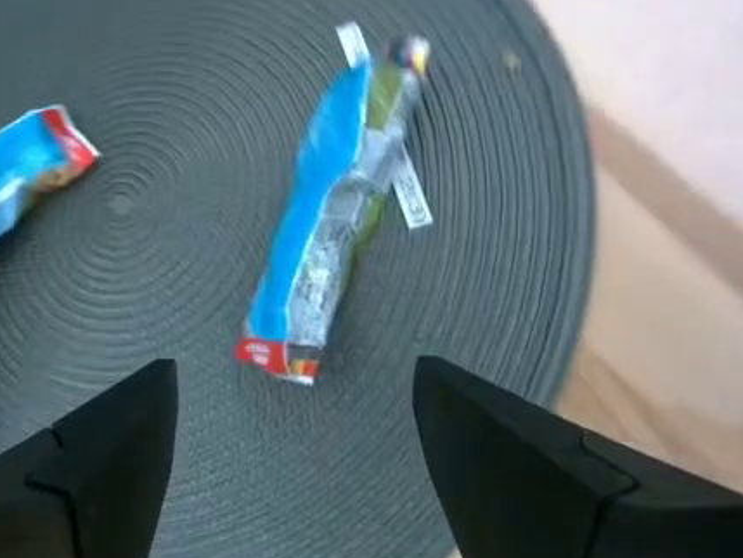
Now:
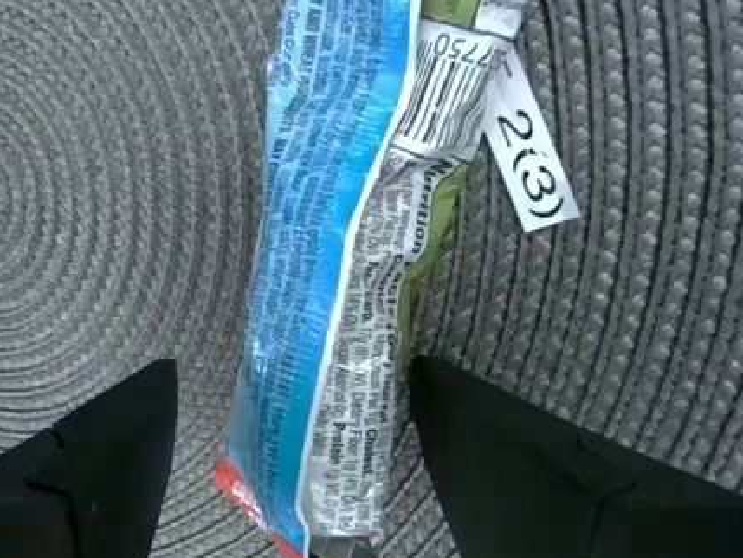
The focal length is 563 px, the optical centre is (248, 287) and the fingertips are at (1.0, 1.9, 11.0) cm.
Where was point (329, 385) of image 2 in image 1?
[310, 261]
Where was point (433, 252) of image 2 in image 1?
[366, 233]
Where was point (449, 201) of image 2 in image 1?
[374, 205]
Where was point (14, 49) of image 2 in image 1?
[172, 135]
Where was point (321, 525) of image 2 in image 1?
[294, 335]
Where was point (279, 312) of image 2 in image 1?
[293, 231]
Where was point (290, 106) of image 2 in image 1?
[309, 154]
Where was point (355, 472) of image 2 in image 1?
[315, 306]
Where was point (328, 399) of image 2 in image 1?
[308, 267]
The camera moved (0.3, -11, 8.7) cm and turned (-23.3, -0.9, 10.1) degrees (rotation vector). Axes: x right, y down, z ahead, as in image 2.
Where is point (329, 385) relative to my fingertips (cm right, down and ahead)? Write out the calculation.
Same point in image 1: (310, 261)
Lens distortion: small
With the camera's turn undone = (310, 261) rotated by (23.3, 0.9, -10.1) degrees = (299, 1)
Shift in y = 1 - 385 = -384 px
Pixels from centre = 1 - 287 = -286 px
Depth = (focal length · move down - pixels from centre · move ahead) / shift = (563 · (-11) - (-286) · 8.7) / (-384) = (-6193 - (-2488.2)) / (-384) = -3704.8 / (-384) = 9.6 cm
Right of the camera = (x - centre x) · depth / focal length = (329 - 248) · 9.6 / 563 = 1.4 cm
Down from the camera = (y - centre y) · depth / focal length = (385 - 287) · 9.6 / 563 = 1.7 cm
Offset = (right, down, depth) - fingertips = (1.4, 1.7, 9.6) - (1.0, 1.9, 11.0) = (0.4, -0.2, -1.4) cm
If I closed now, would that point be between the fingertips? yes
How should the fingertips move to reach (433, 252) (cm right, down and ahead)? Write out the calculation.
Same point in image 1: (366, 233)
Lens distortion: small
With the camera's turn undone = (366, 233) rotated by (23.3, 0.9, -10.1) degrees = (358, -47)
Shift in y = -47 - 252 = -299 px
Pixels from centre = -47 - 287 = -334 px
Depth = (focal length · move down - pixels from centre · move ahead) / shift = (563 · (-11) - (-334) · 8.7) / (-299) = (-6193 - (-2905.8)) / (-299) = -3287.2 / (-299) = 11.0 cm
Right of the camera = (x - centre x) · depth / focal length = (433 - 248) · 11.0 / 563 = 3.6 cm
Down from the camera = (y - centre y) · depth / focal length = (252 - 287) · 11.0 / 563 = -0.7 cm
Offset = (right, down, depth) - fingertips = (3.6, -0.7, 11.0) - (1.0, 1.9, 11.0) = (2.6, -2.6, 0.0) cm
If I closed now, would that point be between the fingertips? no
